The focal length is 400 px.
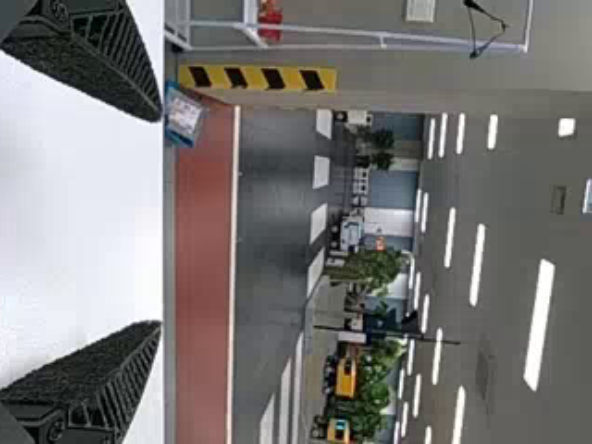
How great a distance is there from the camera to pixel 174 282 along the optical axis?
93.83 inches

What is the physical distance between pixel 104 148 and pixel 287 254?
188.17 inches

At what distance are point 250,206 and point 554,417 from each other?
3190mm

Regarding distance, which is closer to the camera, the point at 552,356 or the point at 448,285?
the point at 552,356

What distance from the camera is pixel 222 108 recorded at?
9.080 ft

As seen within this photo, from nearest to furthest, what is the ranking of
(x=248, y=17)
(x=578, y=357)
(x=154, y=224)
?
(x=154, y=224)
(x=248, y=17)
(x=578, y=357)

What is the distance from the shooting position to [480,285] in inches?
232.26

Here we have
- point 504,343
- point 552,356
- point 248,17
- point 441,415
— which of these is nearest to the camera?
point 248,17

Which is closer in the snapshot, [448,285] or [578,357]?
[578,357]

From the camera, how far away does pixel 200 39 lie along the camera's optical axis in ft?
6.378

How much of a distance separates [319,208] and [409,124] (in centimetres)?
647.3

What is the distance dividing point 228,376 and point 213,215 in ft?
4.565

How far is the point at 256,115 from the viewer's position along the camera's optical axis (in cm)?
348.2

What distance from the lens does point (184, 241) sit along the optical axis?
8.033 ft

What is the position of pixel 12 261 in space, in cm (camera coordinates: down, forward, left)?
(2.5, 26.3, 18.0)

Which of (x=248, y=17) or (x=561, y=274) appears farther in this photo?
(x=561, y=274)

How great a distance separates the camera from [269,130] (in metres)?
3.894

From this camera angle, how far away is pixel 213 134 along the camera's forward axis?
2681 mm

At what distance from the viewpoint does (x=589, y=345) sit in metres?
2.840

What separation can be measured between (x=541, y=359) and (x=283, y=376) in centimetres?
309.7

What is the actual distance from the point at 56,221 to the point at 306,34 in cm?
177.8

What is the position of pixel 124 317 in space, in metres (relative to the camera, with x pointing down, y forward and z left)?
(0.089, 0.381, 0.158)

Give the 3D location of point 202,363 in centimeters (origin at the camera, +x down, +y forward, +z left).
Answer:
(100.1, 287.3, 65.6)
